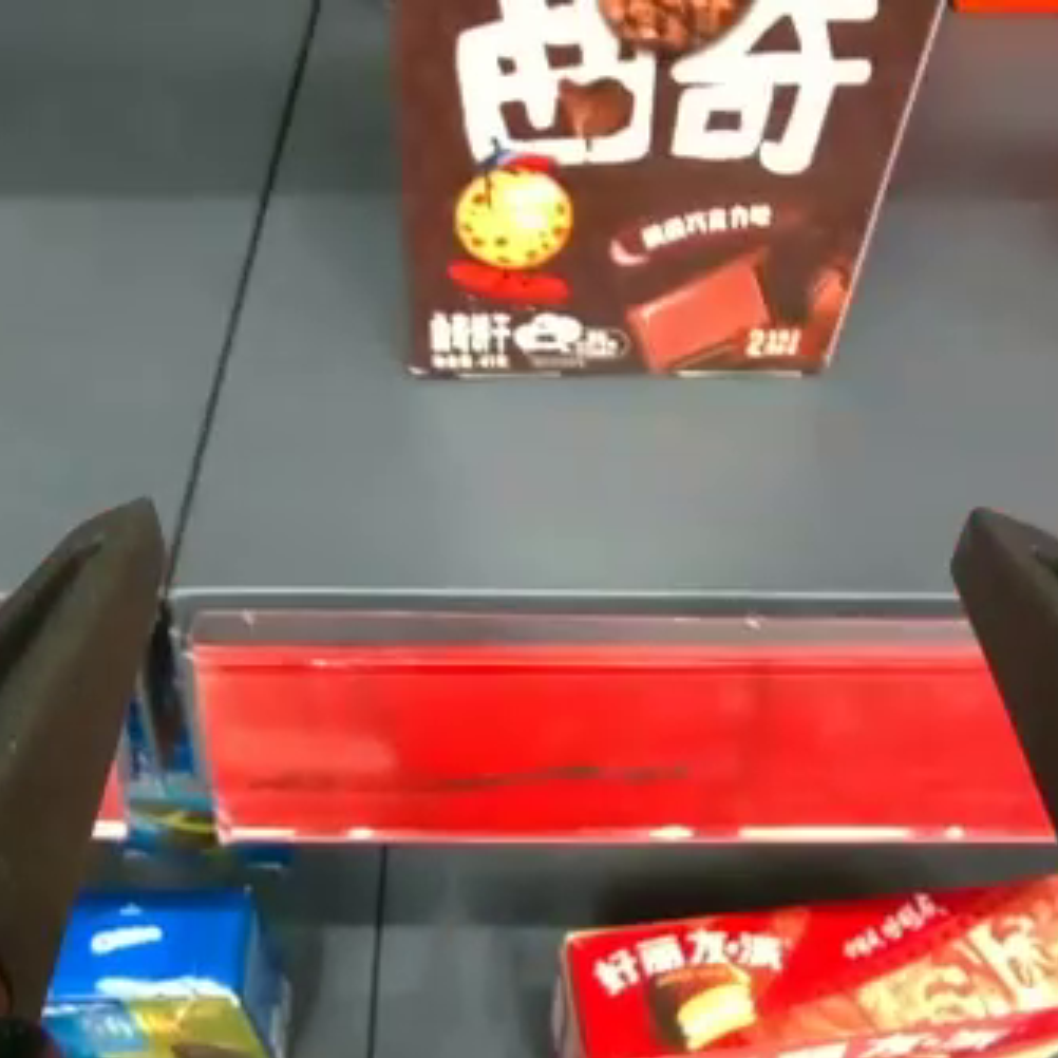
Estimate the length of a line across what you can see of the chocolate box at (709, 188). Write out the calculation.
Actual span ≈ 8.7 cm
Edge pixels: (403, 188), (882, 188)
Span in the image = 882 - 403 = 479 px
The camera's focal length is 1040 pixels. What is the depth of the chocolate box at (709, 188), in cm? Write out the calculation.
Depth = focal length * actual span / span in the image = 1040 * 8.7 / 479 = 18.9 cm
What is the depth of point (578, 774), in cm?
19.7
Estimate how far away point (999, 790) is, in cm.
19.7
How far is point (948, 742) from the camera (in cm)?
19.0
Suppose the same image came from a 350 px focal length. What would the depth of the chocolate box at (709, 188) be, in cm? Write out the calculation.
Depth = focal length * actual span / span in the image = 350 * 8.7 / 479 = 6.4 cm
